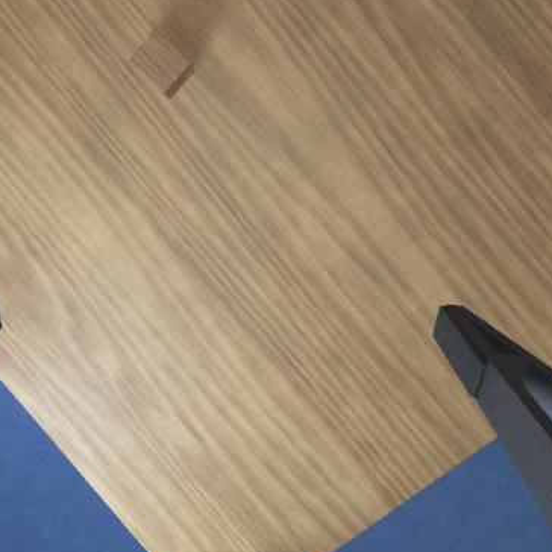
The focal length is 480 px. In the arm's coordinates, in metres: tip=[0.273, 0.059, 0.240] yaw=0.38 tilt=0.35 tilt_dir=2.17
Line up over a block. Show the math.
Block: at (161, 64)
Going straight down, the gripper lands at: (247, 215)
Offset right in the picture ≈ -0.071 m
Offset up in the picture ≈ 0.122 m
Picture right, in the arm's axes = (cos(yaw), sin(yaw)) = (cos(0.38), sin(0.38)) = (0.929, 0.371)
Picture up, in the arm's axes = (-sin(yaw), cos(yaw)) = (-0.371, 0.929)
Move = offset right · picture right + offset up · picture up = -0.071 · (0.929, 0.371) + 0.122 · (-0.371, 0.929) = (-0.111, 0.087) m
Target = tip + move = (0.273, 0.059) + (-0.111, 0.087) = (0.162, 0.146) m
Distance to move = √((-0.111)² + 0.087²) = 0.141 m
Lined up already (within 0.02 m)? 0.141 ≥ 0.02, so no
